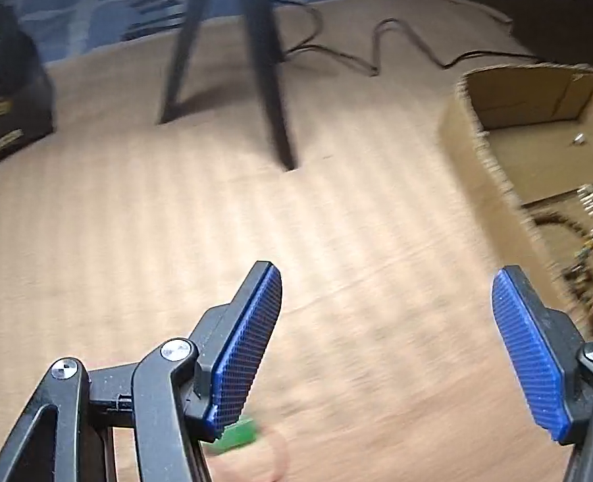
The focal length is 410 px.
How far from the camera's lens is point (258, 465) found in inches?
7.64

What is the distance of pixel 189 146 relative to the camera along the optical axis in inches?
12.11

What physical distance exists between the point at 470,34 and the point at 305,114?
0.782 ft

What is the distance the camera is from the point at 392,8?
1.346 ft

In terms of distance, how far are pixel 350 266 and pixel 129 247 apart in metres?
0.148

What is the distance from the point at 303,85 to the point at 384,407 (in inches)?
10.56

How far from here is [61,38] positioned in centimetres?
41.8

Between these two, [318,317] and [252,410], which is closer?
[252,410]

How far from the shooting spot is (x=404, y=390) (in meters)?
0.211

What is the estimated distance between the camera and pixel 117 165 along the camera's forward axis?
299mm

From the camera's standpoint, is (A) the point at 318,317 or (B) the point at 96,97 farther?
(B) the point at 96,97

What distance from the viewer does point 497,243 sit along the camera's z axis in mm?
239

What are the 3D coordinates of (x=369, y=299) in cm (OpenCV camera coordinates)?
(4.3, 3.6, 24.1)

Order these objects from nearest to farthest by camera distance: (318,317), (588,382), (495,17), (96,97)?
(588,382), (318,317), (96,97), (495,17)

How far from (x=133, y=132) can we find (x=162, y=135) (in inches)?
1.16

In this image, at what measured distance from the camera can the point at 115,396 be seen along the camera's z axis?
78 millimetres

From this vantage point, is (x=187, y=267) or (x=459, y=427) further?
(x=187, y=267)

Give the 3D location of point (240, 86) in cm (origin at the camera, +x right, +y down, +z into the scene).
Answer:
(-5.4, -13.5, 34.4)

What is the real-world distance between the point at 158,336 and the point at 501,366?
20.3cm

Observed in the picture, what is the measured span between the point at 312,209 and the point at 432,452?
0.173 meters

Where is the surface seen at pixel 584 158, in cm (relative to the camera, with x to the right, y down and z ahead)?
(24.4, -6.4, 27.9)

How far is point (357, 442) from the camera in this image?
19.8 centimetres

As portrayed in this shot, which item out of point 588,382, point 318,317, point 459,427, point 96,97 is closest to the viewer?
point 588,382
